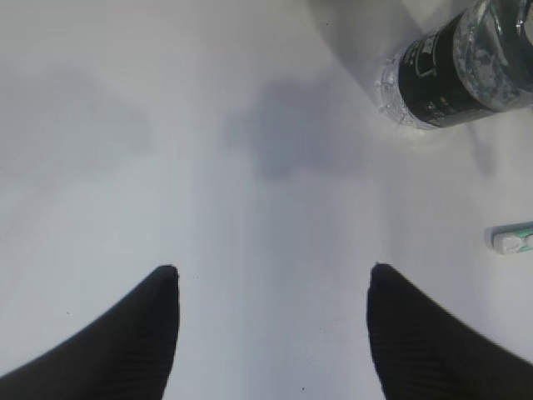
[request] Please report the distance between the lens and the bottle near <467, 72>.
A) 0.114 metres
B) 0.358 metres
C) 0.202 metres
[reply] C
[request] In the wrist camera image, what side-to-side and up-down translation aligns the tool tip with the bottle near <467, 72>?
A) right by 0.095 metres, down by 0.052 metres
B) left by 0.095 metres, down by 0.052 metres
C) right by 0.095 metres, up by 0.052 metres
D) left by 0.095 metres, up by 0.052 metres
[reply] C
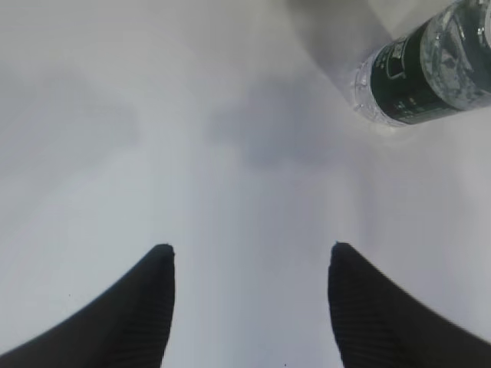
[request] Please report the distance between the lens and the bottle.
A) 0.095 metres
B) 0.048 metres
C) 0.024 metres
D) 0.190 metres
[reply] D
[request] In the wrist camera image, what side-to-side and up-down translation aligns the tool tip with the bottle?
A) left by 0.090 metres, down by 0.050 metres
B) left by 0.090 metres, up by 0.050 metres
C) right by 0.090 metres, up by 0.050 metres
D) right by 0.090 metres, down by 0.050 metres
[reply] C
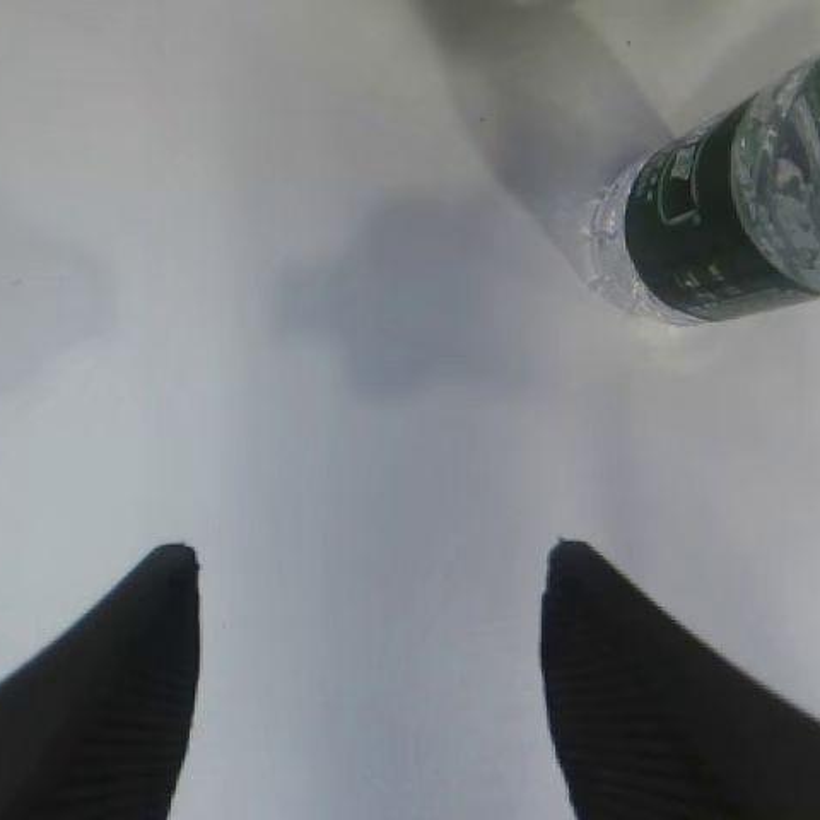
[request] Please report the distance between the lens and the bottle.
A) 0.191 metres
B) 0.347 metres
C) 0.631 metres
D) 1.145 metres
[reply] A
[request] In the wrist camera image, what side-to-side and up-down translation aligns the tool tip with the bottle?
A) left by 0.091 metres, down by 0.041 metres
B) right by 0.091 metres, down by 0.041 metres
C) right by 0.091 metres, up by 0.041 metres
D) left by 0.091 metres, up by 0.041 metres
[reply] C
